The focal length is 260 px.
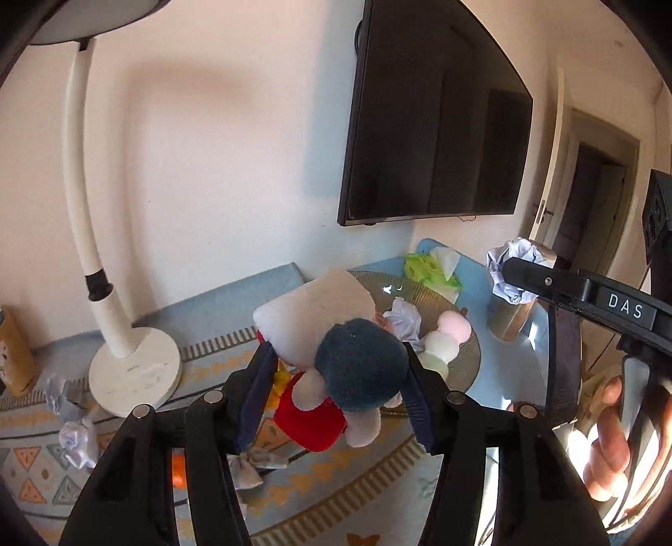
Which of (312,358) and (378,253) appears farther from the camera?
(378,253)

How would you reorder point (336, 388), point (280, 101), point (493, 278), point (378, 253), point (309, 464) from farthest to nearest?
point (378, 253), point (280, 101), point (309, 464), point (493, 278), point (336, 388)

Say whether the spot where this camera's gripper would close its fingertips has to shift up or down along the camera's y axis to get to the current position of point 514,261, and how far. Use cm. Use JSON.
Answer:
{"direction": "up", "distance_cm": 4.7}

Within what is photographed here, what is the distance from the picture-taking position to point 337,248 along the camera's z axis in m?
0.540

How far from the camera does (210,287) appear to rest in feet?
1.331

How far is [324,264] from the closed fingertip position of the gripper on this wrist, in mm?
417

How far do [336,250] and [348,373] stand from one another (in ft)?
1.519

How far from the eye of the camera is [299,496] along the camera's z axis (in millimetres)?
190

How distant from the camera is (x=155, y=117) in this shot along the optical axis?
0.224 m

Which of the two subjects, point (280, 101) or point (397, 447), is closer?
point (397, 447)

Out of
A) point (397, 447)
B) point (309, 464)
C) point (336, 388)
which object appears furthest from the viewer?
point (397, 447)

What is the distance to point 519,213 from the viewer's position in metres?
1.321

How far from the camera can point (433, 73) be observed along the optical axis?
0.322 m

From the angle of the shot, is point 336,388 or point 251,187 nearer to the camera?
point 336,388

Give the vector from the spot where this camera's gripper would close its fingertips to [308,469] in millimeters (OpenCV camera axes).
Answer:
(-26, 165, 88)

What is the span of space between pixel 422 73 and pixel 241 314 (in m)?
0.516

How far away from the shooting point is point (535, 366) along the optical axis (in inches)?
14.45

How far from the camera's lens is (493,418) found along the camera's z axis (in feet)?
0.212

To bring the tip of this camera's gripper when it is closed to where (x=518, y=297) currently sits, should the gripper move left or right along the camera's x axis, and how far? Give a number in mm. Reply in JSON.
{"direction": "right", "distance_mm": 129}

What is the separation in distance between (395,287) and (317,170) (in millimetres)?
243

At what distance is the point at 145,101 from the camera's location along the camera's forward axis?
0.202 metres

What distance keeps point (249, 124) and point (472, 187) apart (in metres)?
0.544

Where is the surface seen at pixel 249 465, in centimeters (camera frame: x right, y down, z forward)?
(-7.5, 16.6, 17.9)

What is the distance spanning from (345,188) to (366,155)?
0.194 ft

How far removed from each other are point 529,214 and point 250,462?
199.0 cm

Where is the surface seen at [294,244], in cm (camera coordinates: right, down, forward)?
(-7.2, -6.6, 47.1)

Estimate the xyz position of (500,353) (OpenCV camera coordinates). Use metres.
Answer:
(0.314, 0.138, 0.400)
